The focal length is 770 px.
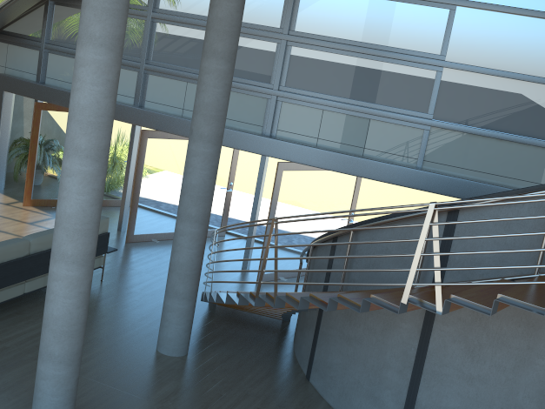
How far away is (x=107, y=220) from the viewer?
1092 cm

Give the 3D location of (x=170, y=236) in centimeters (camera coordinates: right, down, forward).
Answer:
(-183, 57, 1384)

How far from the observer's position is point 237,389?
8472 mm

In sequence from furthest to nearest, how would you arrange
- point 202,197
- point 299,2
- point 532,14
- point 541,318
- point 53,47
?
point 53,47 > point 299,2 > point 532,14 > point 202,197 > point 541,318

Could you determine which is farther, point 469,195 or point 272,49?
point 272,49

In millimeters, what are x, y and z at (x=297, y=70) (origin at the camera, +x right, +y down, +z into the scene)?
(396, -2109, 12171)

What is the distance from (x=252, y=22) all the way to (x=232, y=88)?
1.11 m

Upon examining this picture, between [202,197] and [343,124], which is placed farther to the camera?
[343,124]

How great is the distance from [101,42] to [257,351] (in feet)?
15.8

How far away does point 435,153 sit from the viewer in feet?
38.3

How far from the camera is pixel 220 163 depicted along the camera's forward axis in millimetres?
14220

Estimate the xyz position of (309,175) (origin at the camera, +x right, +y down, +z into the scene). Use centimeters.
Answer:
(61, -47, 1255)

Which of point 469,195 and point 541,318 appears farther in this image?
point 469,195

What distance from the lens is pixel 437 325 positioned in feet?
23.8

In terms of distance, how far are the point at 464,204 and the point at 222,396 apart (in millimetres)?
3315

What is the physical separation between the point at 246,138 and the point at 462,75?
3446 mm

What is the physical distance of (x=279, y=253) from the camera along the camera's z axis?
12521 millimetres

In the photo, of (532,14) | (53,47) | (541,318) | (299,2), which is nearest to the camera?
(541,318)

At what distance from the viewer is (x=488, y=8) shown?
11.1 m

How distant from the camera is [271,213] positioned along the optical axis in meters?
12.1

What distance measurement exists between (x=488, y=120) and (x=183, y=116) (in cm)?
495

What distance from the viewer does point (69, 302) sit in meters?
6.60

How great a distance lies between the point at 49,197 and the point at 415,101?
283 inches
